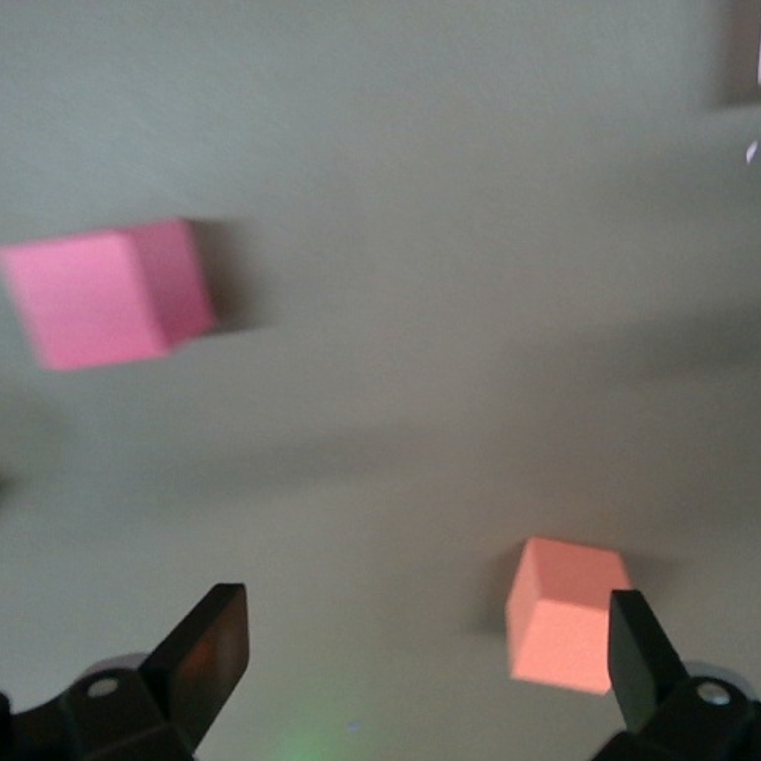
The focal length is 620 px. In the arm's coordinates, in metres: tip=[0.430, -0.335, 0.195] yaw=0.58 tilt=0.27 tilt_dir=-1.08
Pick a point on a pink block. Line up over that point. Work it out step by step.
Pink block: at (105, 297)
Spot straight below the gripper: (456, 373)
Offset right in the picture ≈ -0.159 m
Offset up in the picture ≈ 0.060 m
Picture right, in the arm's axes = (cos(yaw), sin(yaw)) = (cos(0.58), sin(0.58)) = (0.836, 0.548)
Picture up, in the arm's axes = (-sin(yaw), cos(yaw)) = (-0.548, 0.836)
Move = offset right * picture right + offset up * picture up = -0.159 * (0.836, 0.548) + 0.060 * (-0.548, 0.836) = (-0.166, -0.037) m
Target = tip + move = (0.430, -0.335) + (-0.166, -0.037) = (0.264, -0.372) m
Length of the move = sqrt((-0.166)^2 + (-0.037)^2) = 0.170 m
Lined up before the move (within 0.02 m)? 0.170 >= 0.02, so no
